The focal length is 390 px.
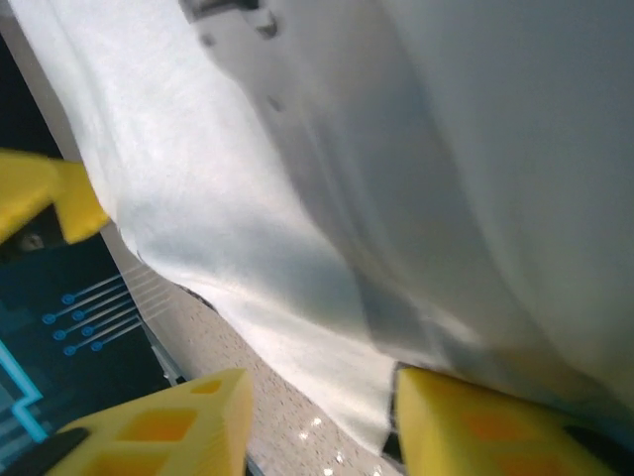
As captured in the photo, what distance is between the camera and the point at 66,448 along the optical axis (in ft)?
0.190

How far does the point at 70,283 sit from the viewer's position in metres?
0.668

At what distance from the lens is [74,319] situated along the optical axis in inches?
26.92

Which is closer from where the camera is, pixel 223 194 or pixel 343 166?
pixel 343 166

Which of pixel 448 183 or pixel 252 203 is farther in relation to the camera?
pixel 252 203

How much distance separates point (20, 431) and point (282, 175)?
0.829 meters

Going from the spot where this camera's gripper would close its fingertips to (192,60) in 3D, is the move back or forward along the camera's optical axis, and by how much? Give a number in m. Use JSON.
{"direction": "forward", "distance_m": 0.019}

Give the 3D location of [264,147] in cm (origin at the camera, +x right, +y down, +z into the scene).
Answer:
(-1.5, -2.6, 10.6)

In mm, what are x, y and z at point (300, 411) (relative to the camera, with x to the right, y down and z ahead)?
(-9, 87, 199)

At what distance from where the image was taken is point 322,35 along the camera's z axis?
0.250 ft

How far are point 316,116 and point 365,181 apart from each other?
0.061ft

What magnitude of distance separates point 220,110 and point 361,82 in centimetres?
5.4

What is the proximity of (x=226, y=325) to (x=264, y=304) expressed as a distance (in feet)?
0.393

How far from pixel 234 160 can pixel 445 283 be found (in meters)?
0.072

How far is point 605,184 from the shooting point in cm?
5.1

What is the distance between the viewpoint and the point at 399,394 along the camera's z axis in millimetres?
90

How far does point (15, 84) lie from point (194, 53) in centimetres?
63.2

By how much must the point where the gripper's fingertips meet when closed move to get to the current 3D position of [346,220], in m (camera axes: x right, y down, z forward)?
(0.005, -0.040, 0.002)

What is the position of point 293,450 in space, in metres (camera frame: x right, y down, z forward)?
(-0.016, 0.135, 0.249)

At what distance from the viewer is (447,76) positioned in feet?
0.200

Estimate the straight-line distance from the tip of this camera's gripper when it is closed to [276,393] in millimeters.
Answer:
139

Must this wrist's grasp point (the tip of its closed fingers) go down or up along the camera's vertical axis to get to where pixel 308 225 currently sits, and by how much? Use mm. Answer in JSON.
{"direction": "up", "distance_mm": 39}

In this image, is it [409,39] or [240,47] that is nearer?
[409,39]

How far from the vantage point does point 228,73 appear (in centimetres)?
10.3

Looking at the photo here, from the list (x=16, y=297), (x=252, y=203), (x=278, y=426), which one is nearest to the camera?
(x=252, y=203)

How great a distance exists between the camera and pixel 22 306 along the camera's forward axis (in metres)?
0.631

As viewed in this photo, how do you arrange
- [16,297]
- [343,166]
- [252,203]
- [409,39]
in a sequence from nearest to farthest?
[409,39], [343,166], [252,203], [16,297]
